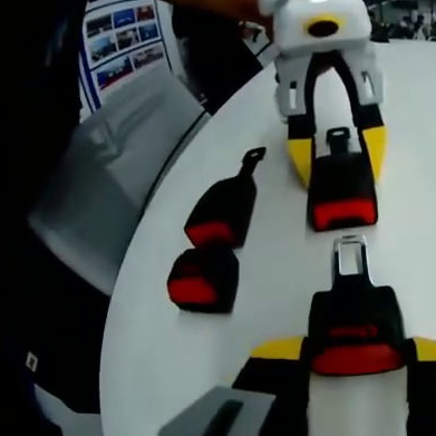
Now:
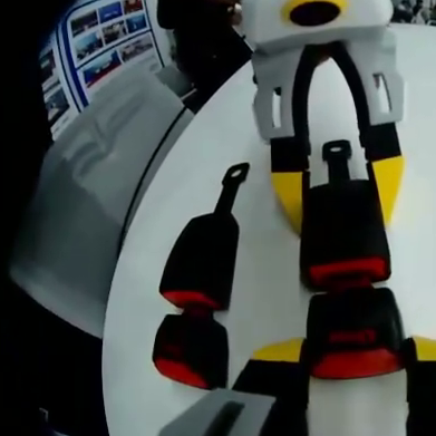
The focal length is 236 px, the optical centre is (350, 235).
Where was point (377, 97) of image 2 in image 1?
[364, 88]
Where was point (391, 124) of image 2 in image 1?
[375, 105]
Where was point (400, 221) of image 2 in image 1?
[389, 181]
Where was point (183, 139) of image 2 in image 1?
[202, 135]
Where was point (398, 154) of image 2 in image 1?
[381, 124]
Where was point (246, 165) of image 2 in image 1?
[263, 149]
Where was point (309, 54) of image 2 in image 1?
[316, 58]
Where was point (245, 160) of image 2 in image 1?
[262, 145]
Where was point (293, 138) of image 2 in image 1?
[305, 116]
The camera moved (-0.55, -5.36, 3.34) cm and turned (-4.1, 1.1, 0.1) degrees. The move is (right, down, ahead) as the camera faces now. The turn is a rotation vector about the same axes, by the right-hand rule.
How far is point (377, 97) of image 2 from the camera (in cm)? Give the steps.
Match in image 1: (364, 88)
Lens distortion: too large to triangulate
Depth by eye ≈ 12.6 cm
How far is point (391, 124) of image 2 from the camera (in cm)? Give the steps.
Match in image 1: (375, 105)
Lens distortion: too large to triangulate
Depth by eye ≈ 13.4 cm
